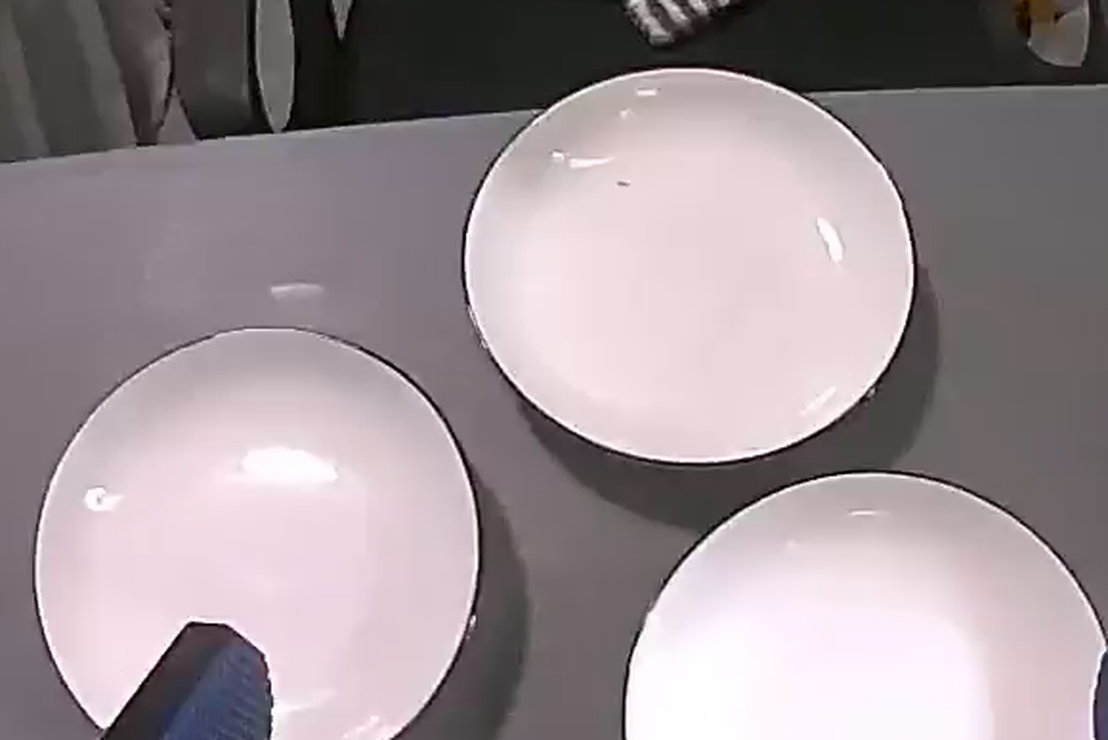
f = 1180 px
Which lies at a shorter distance from the camera: the plate seen at x=688, y=262 or the white bowl seen at x=858, y=739? Answer in a sentence.
The white bowl is nearer.
Does a 30 cm opening suffice to grasp the plate seen at x=688, y=262 across its width?
yes
